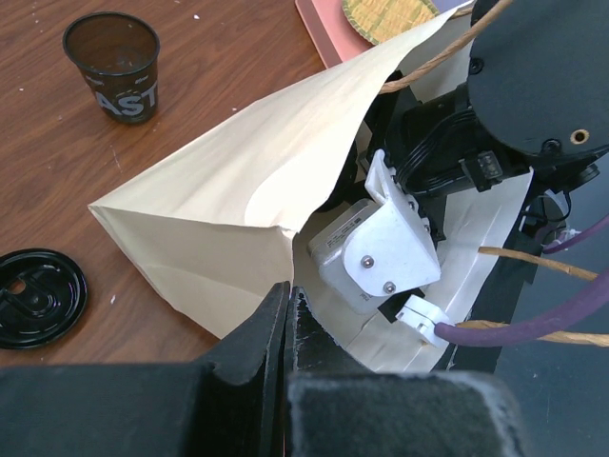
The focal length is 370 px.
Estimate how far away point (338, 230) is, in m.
0.17
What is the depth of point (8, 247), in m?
0.36
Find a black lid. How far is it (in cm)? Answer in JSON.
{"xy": [43, 286], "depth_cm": 34.0}
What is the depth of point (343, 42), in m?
0.56
